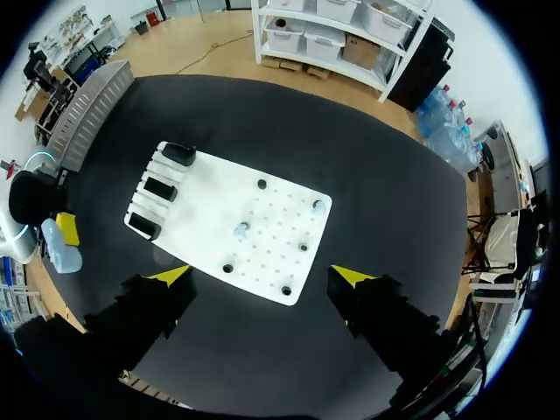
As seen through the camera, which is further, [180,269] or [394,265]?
[394,265]

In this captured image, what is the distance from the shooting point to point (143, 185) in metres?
0.254

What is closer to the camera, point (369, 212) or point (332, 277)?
point (332, 277)

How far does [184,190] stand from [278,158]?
0.482 ft

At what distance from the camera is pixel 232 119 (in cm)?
28.6

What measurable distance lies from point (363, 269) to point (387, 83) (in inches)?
63.26

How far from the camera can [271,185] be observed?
25.2 cm

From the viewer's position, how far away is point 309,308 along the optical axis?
0.220 meters

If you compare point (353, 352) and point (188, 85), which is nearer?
point (353, 352)

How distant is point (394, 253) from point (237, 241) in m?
0.237

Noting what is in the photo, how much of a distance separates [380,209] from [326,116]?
0.586 ft

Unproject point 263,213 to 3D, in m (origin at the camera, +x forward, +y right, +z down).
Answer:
(0.244, -0.006, 0.012)

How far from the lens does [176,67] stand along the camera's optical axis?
4.407ft

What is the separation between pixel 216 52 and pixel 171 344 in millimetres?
2187

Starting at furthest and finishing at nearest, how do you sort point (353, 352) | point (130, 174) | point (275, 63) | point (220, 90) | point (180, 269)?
point (275, 63), point (220, 90), point (130, 174), point (353, 352), point (180, 269)

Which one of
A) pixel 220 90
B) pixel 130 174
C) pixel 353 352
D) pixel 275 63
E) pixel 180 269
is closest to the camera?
pixel 180 269

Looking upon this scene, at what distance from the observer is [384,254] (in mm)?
233

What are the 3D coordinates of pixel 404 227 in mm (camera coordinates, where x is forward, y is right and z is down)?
(241, 221, 37)

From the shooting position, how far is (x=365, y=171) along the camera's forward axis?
26.1cm

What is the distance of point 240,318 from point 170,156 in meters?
0.254

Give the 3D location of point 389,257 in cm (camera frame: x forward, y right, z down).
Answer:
(23.1, 18.5, 8.2)

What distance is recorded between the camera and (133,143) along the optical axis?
0.930ft

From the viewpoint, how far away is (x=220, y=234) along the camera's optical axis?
239mm
